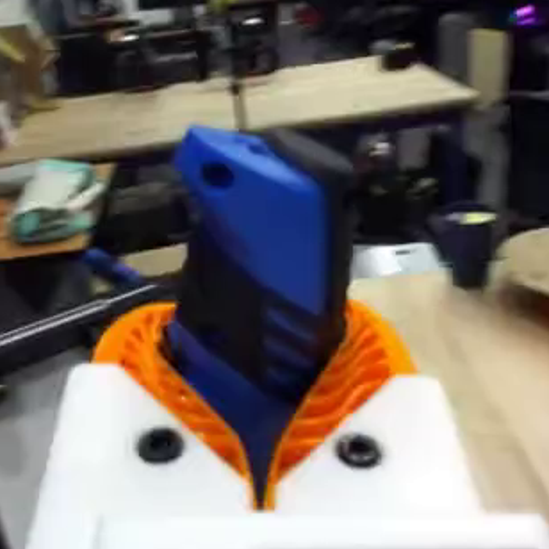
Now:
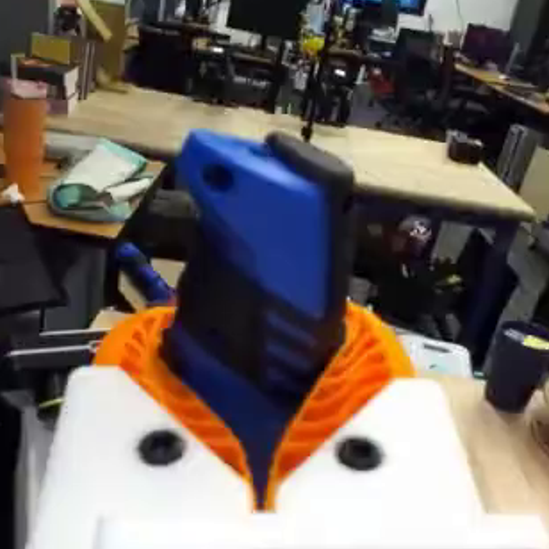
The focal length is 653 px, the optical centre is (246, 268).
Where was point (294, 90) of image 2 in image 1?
[223, 50]
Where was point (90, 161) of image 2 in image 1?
[37, 184]
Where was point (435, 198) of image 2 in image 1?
[384, 112]
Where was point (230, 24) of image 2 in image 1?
[142, 6]
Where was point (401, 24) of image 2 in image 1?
out of view
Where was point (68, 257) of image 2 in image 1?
[50, 279]
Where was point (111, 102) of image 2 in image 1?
[47, 121]
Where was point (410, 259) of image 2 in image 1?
[380, 176]
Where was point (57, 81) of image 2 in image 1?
out of view
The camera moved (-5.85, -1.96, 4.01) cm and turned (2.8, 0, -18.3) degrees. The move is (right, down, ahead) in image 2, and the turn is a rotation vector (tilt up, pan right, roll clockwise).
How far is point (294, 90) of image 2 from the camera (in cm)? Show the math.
Same point in image 1: (223, 50)
Lens distortion: small
With the camera's turn undone = (223, 50) rotated by (-2.8, 0, 18.3) degrees = (287, 88)
Disparity in x = 287 - 294 = -7 px, too small to triangulate
Depth by eye ≈ 476.9 cm
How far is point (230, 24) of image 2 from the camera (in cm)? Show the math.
Same point in image 1: (142, 6)
Lens distortion: small
With the camera's turn undone = (142, 6) rotated by (-2.8, 0, 18.3) degrees = (225, 23)
Disparity in x = 225 - 230 = -5 px, too small to triangulate
Depth by eye ≈ 466.8 cm
